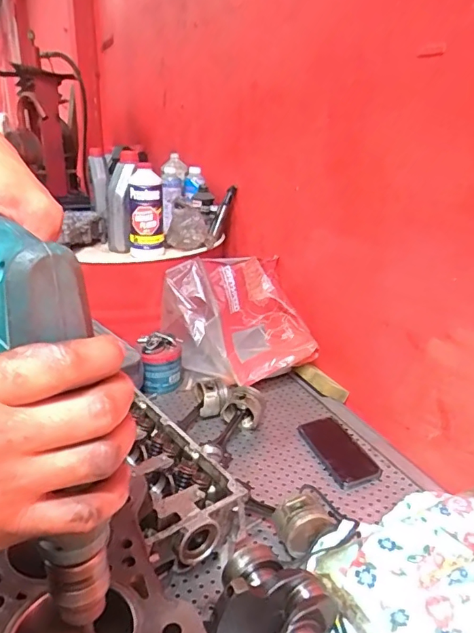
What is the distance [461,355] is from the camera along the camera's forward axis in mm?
745

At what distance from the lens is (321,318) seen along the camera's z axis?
1.122 m

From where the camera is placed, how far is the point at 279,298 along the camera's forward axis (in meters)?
1.103

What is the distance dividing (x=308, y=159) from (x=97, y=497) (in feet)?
3.129

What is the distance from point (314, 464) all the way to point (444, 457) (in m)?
0.211

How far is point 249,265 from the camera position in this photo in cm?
112.4

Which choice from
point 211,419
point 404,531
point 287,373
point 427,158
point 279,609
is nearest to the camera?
point 279,609

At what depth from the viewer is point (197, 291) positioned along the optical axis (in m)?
1.158

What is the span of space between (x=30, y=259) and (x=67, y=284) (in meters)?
0.019

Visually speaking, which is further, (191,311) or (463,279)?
(191,311)

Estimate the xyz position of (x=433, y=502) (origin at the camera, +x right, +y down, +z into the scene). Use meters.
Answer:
(0.284, 0.268, 0.710)

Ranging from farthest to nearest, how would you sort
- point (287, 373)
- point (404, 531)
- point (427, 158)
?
point (287, 373), point (427, 158), point (404, 531)

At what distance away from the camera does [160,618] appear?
1.021 ft

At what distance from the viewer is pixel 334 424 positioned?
2.989 ft

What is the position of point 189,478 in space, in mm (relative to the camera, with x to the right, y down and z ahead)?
(-66, 225, 686)

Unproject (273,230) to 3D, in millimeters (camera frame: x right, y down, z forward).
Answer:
(89, -209, 1205)

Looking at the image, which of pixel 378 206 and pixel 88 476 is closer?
pixel 88 476

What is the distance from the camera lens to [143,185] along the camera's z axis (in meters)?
1.098

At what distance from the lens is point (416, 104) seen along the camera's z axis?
77.0 centimetres

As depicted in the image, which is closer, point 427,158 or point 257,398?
point 427,158

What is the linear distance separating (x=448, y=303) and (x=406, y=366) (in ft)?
0.514

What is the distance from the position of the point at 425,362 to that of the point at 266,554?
0.421 metres

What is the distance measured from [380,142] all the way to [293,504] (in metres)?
0.632
